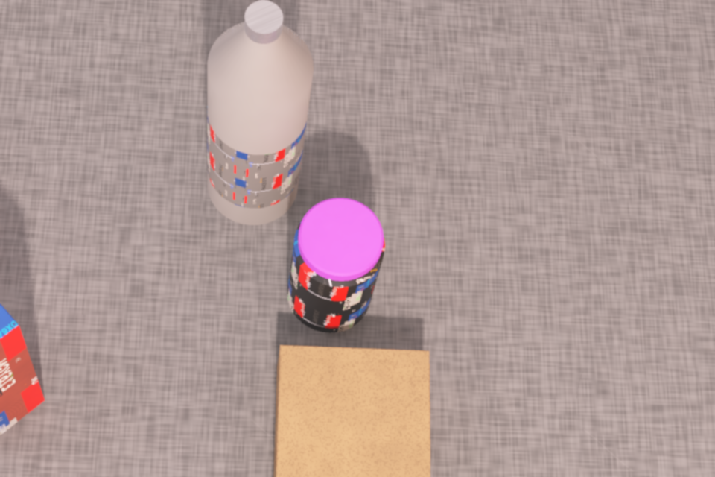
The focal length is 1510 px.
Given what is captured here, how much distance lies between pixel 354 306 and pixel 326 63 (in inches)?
11.51

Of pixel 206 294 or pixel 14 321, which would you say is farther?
pixel 206 294

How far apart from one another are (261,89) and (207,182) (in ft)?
0.810

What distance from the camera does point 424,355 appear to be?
1.344m

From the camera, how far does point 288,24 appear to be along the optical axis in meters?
1.536

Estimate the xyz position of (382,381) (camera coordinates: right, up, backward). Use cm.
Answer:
(2.2, -12.6, -133.1)

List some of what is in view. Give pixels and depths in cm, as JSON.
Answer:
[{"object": "bottle", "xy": [257, 116], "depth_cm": 123.8}]

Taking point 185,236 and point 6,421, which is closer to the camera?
point 6,421

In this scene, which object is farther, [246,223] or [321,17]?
[321,17]

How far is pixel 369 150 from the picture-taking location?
1489 millimetres

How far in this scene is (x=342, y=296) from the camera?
1.317 m

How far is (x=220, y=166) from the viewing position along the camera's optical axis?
1357 millimetres

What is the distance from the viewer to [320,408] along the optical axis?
1316 mm

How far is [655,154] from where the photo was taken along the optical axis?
1.517 m

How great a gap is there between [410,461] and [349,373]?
0.311 feet

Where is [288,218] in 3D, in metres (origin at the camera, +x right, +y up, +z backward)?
(-0.066, 0.019, -1.453)

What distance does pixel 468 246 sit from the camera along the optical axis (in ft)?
4.788

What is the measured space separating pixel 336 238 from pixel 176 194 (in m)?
0.228
